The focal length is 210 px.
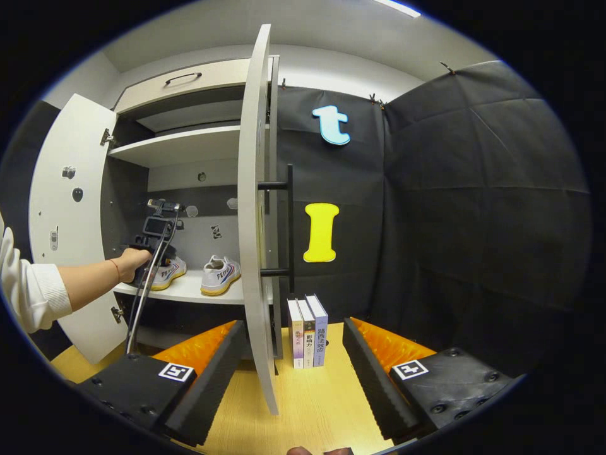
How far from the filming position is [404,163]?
34.92 inches

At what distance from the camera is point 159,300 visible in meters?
0.663

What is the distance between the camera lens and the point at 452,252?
642 mm

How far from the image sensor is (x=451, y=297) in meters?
0.617

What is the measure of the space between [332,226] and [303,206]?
0.188 m

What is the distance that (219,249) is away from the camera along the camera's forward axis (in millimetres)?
687

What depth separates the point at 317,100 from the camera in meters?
0.944

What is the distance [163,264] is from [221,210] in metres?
0.305

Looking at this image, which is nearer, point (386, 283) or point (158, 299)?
point (158, 299)

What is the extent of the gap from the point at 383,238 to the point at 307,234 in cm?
42.8

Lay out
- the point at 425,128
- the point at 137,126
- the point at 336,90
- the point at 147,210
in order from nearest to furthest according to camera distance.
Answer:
the point at 137,126
the point at 147,210
the point at 425,128
the point at 336,90

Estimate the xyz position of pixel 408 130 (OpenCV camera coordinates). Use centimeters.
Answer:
(54.8, -56.6, 83.2)

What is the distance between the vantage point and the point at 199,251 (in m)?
0.675

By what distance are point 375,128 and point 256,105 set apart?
1.119 meters

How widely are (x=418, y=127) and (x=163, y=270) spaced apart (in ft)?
3.968

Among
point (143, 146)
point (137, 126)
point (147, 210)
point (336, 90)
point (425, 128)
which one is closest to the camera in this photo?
point (143, 146)

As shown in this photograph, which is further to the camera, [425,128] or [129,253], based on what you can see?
[425,128]

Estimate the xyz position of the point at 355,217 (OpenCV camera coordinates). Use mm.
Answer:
(273, -58, 1023)

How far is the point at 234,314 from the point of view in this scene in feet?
2.117

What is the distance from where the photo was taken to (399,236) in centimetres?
94.2

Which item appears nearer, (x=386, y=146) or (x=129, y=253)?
(x=129, y=253)

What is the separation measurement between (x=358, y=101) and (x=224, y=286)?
4.282 ft

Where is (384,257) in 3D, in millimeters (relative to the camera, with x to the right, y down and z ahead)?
(448, 183, 1033)
